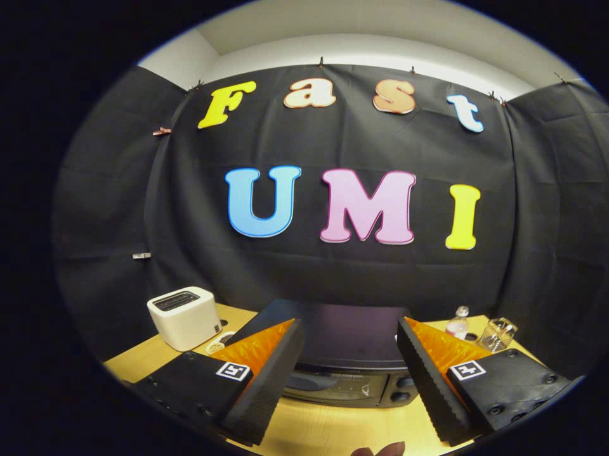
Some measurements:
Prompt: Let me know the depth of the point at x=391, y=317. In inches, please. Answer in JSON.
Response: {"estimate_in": 14.4}

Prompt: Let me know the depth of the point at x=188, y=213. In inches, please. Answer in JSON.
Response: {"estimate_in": 35.3}

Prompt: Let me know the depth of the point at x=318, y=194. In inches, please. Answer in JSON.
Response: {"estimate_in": 30.8}

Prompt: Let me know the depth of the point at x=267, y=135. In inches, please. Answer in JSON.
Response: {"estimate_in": 32.3}

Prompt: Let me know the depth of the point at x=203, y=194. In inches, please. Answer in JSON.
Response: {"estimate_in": 35.1}

